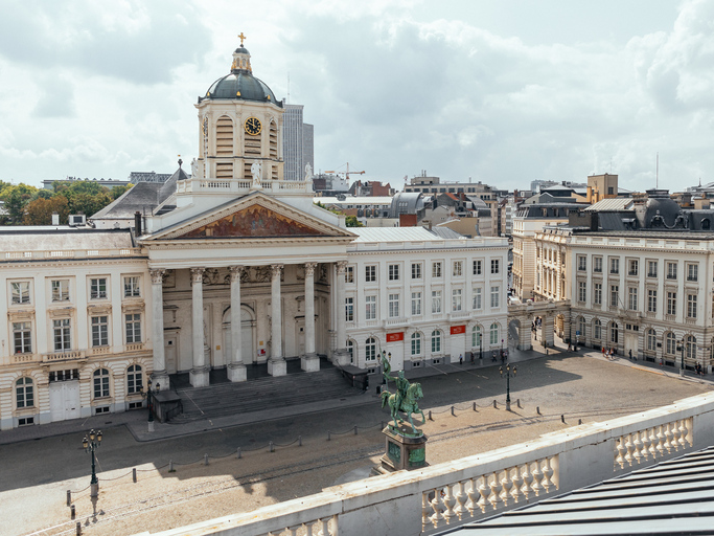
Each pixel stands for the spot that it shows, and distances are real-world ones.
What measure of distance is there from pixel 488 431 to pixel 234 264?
23650 mm

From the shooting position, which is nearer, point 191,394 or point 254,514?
point 254,514

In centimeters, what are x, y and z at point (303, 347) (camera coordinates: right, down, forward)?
(-507, 751, 6058)

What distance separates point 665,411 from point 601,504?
189 inches

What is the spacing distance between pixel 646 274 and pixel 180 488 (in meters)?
50.2

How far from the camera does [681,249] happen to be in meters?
60.8

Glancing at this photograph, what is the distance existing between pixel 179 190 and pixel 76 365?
16.6m

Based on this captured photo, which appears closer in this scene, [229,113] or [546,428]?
[546,428]

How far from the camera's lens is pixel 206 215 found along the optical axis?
1952 inches

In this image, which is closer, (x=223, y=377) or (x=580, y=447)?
(x=580, y=447)

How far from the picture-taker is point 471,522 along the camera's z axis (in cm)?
1136

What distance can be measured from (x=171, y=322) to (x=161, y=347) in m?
4.51

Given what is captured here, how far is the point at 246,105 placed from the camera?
56988mm

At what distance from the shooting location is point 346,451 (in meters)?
40.4

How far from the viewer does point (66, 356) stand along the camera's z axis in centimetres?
4787

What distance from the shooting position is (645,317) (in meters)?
64.8

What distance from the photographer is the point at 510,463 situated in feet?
39.1

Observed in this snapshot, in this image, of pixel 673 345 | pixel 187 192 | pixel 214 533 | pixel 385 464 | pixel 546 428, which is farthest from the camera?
pixel 673 345

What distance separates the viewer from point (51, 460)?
132 ft

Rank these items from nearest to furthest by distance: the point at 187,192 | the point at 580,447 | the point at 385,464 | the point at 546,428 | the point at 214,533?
the point at 214,533 < the point at 580,447 < the point at 385,464 < the point at 546,428 < the point at 187,192

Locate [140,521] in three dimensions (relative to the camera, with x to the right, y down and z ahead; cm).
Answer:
(-1065, 1248, 3145)

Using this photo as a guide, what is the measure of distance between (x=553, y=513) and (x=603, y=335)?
6373 centimetres

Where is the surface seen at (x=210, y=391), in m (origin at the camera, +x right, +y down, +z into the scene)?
(-11.63, 9.76, 50.67)
